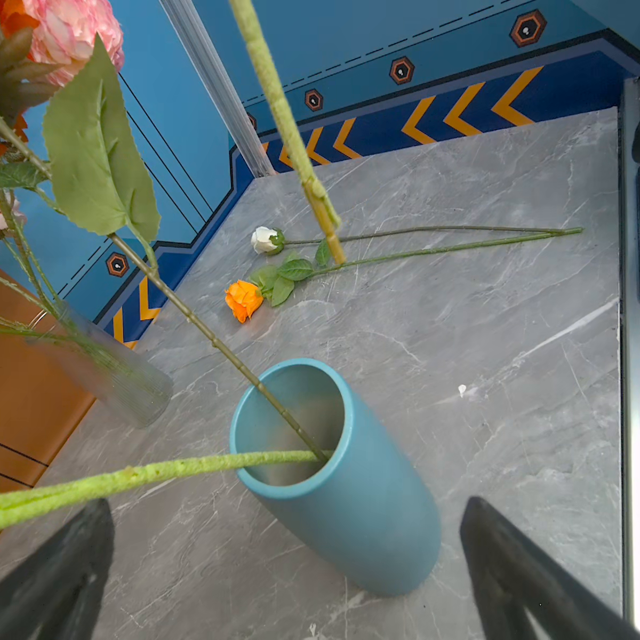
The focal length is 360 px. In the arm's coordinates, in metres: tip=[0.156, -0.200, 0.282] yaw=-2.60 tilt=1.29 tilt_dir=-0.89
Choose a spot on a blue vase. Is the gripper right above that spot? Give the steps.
Blue vase: at (365, 515)
Where the gripper would land: (440, 634)
Gap right in the picture ≈ -0.006 m
Gap up in the picture ≈ 0.033 m
Picture right, in the arm's axes = (cos(yaw), sin(yaw)) = (cos(-2.60), sin(-2.60)) = (-0.857, -0.516)
Picture up, in the arm's axes = (-sin(yaw), cos(yaw)) = (0.516, -0.857)
Move = gap right · picture right + gap up · picture up = -0.006 · (-0.857, -0.516) + 0.033 · (0.516, -0.857) = (0.022, -0.025) m
Goal = tip + move = (0.156, -0.200) + (0.022, -0.025) = (0.178, -0.225) m
Distance to move = √(0.022² + (-0.025)²) = 0.033 m
Lined up (within 0.02 m)? 0.033 ≥ 0.02, so no
